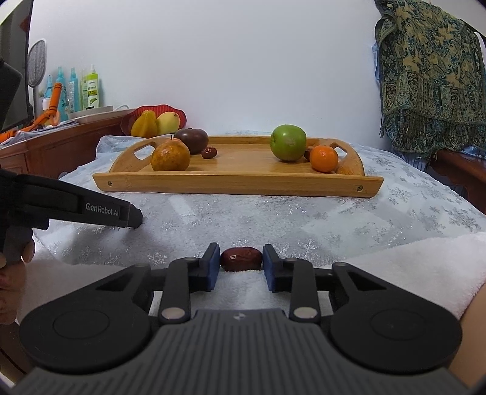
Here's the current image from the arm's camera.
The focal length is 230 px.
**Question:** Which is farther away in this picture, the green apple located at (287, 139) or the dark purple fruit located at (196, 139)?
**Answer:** That would be the dark purple fruit.

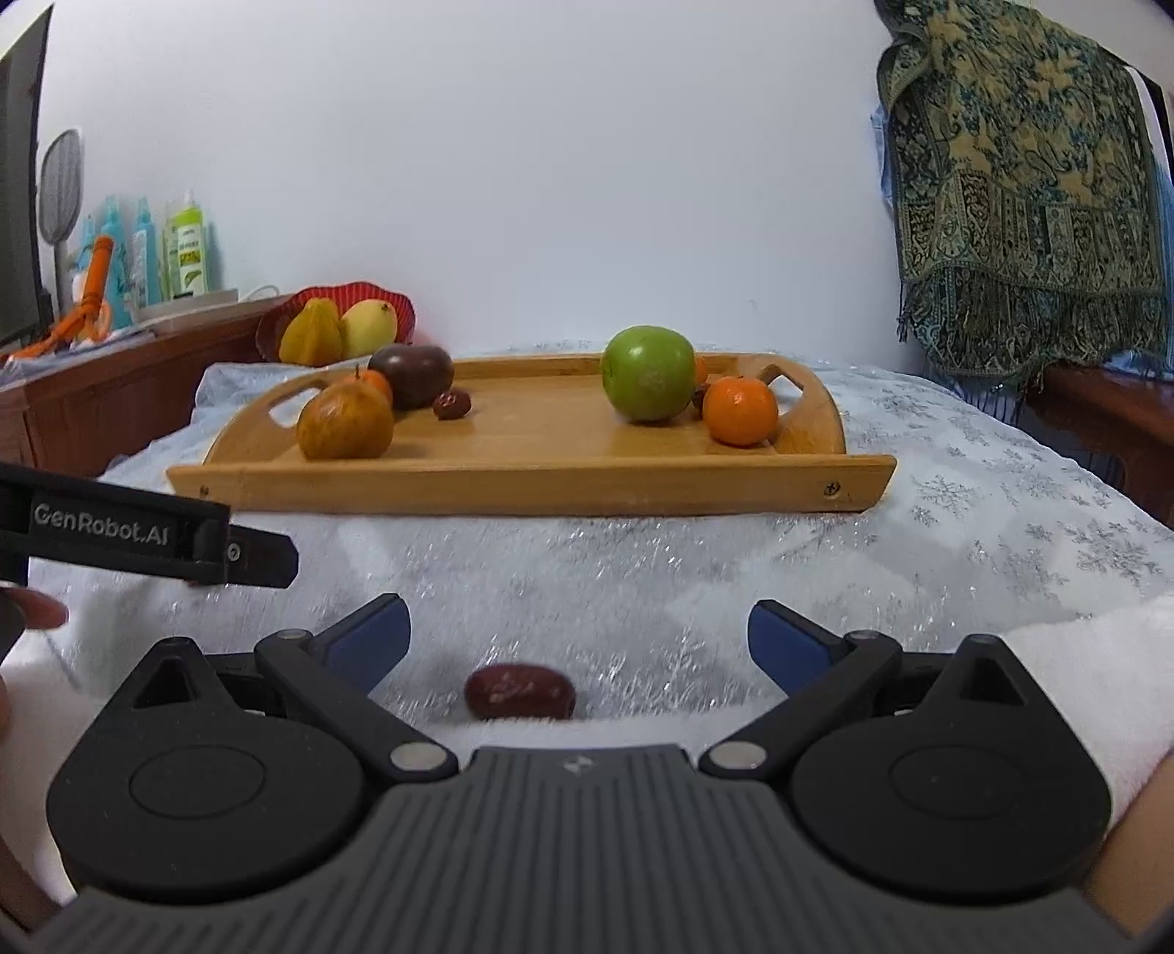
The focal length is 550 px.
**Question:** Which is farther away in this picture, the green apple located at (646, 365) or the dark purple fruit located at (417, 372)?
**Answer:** That would be the dark purple fruit.

